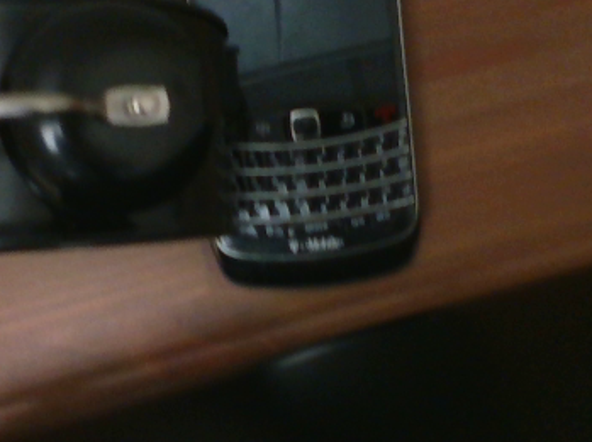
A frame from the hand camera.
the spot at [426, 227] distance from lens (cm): 27.1
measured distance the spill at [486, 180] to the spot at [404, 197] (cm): no spill in this image
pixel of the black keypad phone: [309, 83]
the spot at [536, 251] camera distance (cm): 27.2
